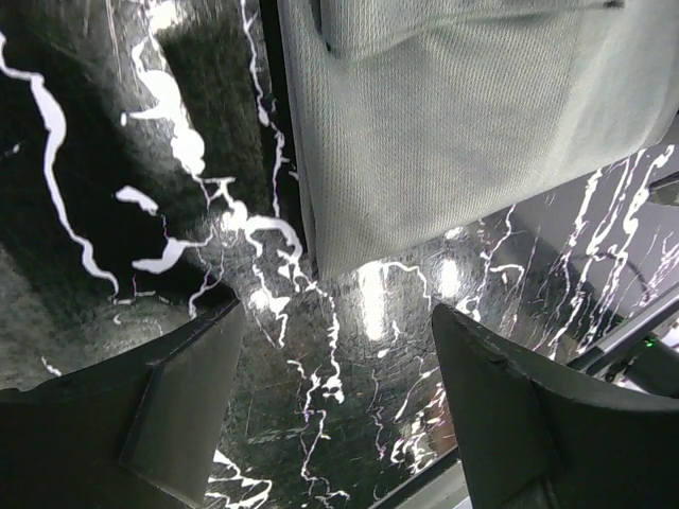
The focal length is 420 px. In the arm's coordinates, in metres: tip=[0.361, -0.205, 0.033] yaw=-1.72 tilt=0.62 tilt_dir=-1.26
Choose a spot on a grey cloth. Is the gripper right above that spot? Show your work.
Grey cloth: pixel (441, 111)
Spot straight below the gripper: (307, 281)
Offset right in the picture ≈ 0.043 m
Offset up in the picture ≈ 0.063 m
Picture right, in the arm's axes = (cos(yaw), sin(yaw)) = (cos(-1.72), sin(-1.72)) = (-0.149, -0.989)
Picture up, in the arm's axes = (-sin(yaw), cos(yaw)) = (0.989, -0.149)
Move = offset right × picture right + offset up × picture up = 0.043 × (-0.149, -0.989) + 0.063 × (0.989, -0.149) = (0.056, -0.052) m
New position = tip + move = (0.361, -0.205) + (0.056, -0.052) = (0.417, -0.257) m
Length of the move = √(0.056² + (-0.052)²) = 0.076 m
Lined up (within 0.02 m)? 0.076 ≥ 0.02, so no
